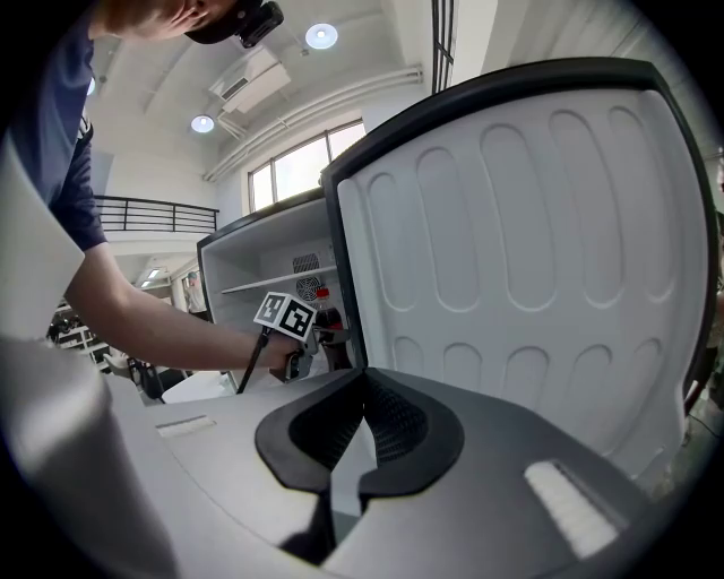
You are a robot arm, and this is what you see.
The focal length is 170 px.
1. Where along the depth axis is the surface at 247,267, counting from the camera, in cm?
About 46.8 cm from the camera.
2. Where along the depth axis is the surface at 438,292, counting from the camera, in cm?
About 14.8 cm from the camera.
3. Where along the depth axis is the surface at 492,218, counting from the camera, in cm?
About 10.5 cm from the camera.
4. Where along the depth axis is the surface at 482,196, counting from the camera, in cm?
About 10.5 cm from the camera.
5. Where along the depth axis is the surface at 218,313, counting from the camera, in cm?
About 35.9 cm from the camera.
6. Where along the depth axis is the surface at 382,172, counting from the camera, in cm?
About 15.5 cm from the camera.
